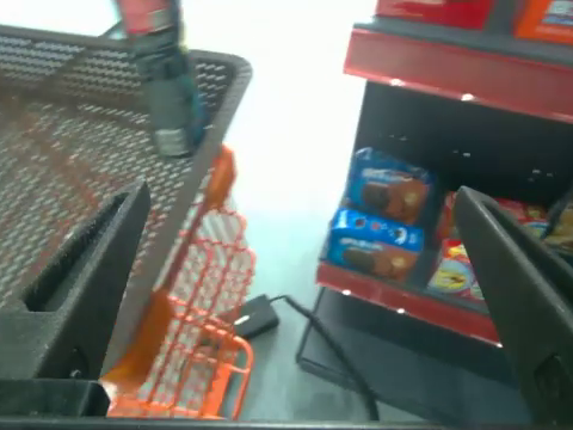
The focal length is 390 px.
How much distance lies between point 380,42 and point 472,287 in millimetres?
344

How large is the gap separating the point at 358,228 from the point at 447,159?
15.3 cm

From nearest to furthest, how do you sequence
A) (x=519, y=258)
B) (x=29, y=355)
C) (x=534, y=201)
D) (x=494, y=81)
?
(x=29, y=355) → (x=519, y=258) → (x=494, y=81) → (x=534, y=201)

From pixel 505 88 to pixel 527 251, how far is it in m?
0.217

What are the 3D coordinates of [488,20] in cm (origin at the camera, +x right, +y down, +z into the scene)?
(14.1, -13.6, 27.8)

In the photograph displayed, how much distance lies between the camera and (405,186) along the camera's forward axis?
50.3 cm

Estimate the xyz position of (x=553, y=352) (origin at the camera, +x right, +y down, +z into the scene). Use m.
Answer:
(0.056, 0.029, 0.084)

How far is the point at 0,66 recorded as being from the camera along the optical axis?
0.370 m

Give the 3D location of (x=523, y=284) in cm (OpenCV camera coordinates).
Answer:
(5.6, 1.7, 9.5)

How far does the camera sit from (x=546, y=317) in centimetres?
8.6

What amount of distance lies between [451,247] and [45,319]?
470mm

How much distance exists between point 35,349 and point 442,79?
29.2 centimetres

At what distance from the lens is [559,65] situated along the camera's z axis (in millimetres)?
262

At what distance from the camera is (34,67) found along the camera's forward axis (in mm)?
363

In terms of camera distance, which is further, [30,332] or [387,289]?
[387,289]

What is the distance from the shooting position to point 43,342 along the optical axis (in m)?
0.070

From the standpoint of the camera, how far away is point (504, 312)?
10.2cm

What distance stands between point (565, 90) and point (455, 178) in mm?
263

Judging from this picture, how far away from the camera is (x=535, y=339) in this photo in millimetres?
90

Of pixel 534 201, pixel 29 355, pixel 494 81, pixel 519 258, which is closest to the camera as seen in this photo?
pixel 29 355

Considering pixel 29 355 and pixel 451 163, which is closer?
pixel 29 355

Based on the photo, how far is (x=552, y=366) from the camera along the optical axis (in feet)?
0.275

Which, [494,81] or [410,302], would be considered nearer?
[494,81]
